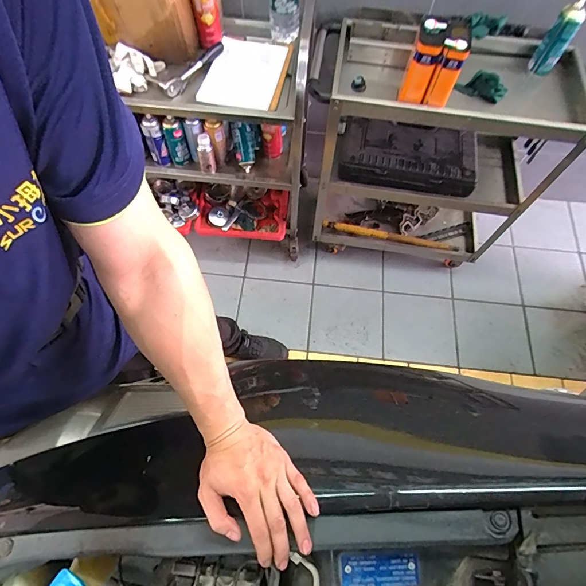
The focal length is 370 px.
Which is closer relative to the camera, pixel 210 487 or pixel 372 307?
pixel 210 487

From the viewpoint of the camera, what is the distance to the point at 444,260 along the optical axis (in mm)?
1630

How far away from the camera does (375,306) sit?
5.314 ft

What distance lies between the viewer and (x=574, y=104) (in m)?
1.097

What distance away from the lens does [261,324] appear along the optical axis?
1.544 meters

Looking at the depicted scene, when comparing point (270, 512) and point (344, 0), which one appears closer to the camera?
point (270, 512)

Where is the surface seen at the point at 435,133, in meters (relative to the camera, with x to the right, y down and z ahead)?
(0.495, -0.555, 1.292)

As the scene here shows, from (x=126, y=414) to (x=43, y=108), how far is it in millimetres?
518

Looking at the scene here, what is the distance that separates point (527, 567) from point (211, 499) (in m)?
0.386

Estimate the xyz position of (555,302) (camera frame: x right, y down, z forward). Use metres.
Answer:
(1.165, 0.042, 1.651)

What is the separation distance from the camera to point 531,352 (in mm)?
1588

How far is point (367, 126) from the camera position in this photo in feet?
4.315

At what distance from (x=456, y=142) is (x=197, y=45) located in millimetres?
901

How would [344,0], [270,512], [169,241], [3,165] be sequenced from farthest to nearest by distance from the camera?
[344,0] → [270,512] → [169,241] → [3,165]

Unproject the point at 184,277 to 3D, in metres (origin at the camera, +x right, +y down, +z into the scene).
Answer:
(-0.107, -0.015, 0.367)

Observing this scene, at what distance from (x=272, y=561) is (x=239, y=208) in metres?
1.293

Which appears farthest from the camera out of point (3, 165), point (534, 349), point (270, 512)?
point (534, 349)

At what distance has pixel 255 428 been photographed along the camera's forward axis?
0.515 metres

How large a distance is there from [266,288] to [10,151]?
1.425 metres

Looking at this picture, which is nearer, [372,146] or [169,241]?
[169,241]

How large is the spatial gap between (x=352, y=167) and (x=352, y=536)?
3.767ft

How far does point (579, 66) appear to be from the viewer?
1.058m

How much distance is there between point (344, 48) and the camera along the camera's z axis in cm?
107.5
